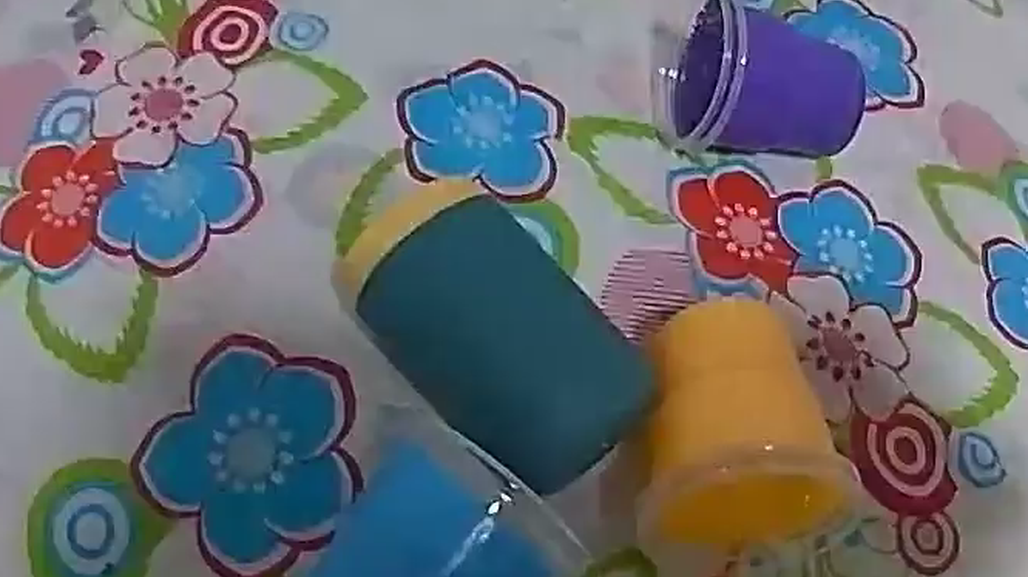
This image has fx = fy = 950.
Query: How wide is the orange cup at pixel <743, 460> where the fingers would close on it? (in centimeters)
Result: 6.2
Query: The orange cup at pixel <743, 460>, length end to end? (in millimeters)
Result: 88
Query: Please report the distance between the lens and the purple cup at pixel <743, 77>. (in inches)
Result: 14.8
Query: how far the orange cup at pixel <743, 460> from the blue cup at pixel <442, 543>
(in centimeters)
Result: 9.4
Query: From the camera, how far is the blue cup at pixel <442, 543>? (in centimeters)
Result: 26.0
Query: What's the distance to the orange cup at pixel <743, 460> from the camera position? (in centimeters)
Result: 27.8
